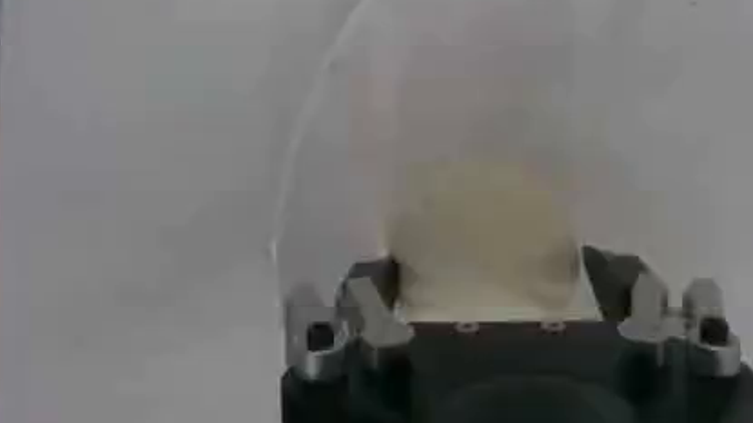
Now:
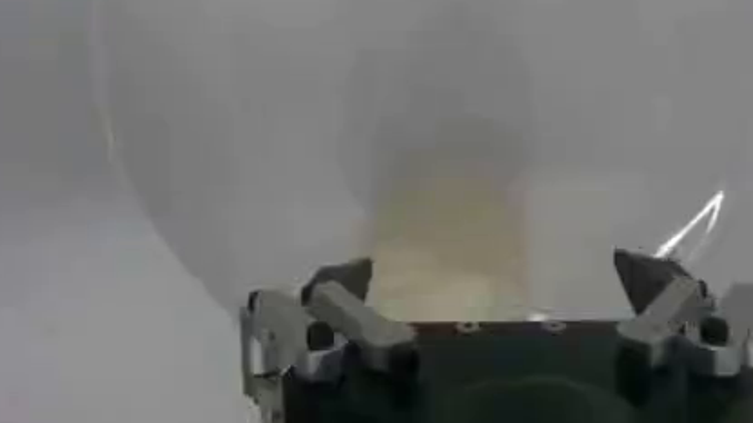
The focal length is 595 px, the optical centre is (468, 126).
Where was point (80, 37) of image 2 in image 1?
[254, 246]
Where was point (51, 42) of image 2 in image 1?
[225, 252]
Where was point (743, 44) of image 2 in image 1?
out of view
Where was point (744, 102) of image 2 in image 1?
out of view
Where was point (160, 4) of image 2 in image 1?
[338, 215]
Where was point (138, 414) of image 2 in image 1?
out of view
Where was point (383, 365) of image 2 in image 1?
on the gripper
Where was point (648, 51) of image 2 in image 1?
out of view
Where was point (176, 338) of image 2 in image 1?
out of view
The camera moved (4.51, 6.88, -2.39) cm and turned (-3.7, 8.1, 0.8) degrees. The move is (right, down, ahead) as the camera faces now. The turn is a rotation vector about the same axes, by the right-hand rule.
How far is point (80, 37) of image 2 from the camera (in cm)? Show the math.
Same point in image 1: (254, 246)
Lens distortion: small
Without the rotation = (254, 246) rotated by (3.7, -8.1, -0.8) degrees = (158, 216)
Disparity in y = 216 − 37 = 179 px
Pixels from centre = 216 − 126 = 90 px
Depth = (focal length × move down − pixels from centre × move ahead) ÷ disparity = (595 × 6.88 − 90 × (-2.39)) ÷ 179 = (4093.6 − (-215.1)) ÷ 179 = 4308.7 ÷ 179 = 24.1 cm
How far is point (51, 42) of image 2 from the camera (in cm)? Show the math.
Same point in image 1: (225, 252)
Lens distortion: small
Without the rotation = (225, 252) rotated by (3.7, -8.1, -0.8) degrees = (126, 224)
Disparity in y = 224 − 42 = 182 px
Pixels from centre = 224 − 126 = 98 px
Depth = (focal length × move down − pixels from centre × move ahead) ÷ disparity = (595 × 6.88 − 98 × (-2.39)) ÷ 182 = (4093.6 − (-234.22)) ÷ 182 = 4327.82 ÷ 182 = 23.8 cm
